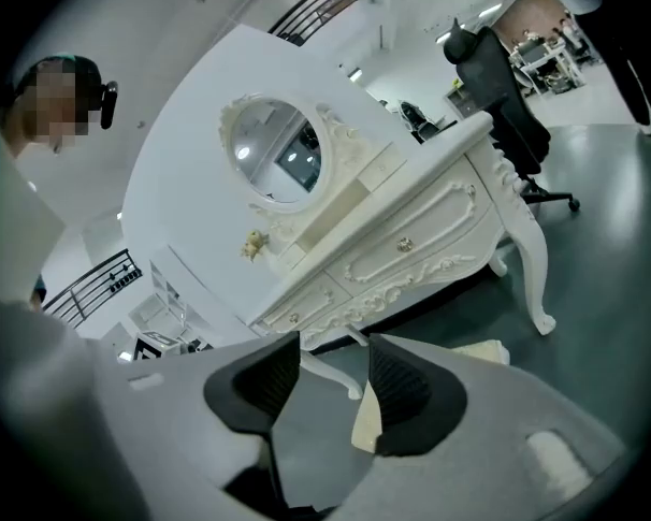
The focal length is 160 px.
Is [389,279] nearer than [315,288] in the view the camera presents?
Yes

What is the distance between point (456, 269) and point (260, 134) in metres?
0.940

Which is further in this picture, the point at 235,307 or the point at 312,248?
the point at 235,307

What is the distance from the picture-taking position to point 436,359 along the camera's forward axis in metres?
0.065

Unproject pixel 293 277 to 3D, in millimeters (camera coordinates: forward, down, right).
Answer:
(460, 49, -91)

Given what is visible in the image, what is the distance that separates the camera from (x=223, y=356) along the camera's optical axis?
0.067 meters

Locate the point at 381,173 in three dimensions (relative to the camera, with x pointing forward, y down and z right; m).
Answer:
(0.481, -0.290, 0.186)

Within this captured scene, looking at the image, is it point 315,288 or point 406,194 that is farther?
point 315,288

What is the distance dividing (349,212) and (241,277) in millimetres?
973

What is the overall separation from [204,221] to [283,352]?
4.275 feet

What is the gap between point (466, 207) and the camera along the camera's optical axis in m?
0.223

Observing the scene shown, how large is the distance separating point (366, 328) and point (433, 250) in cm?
96.9

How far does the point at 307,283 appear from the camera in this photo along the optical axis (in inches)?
17.35

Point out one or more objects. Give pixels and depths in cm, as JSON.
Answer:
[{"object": "pale table leg", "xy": [323, 374], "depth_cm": 70.6}]

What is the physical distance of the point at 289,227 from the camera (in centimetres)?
80.7

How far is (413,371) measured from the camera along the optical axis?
0.063m

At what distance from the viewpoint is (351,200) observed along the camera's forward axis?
2.001 ft

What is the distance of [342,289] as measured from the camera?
0.432m
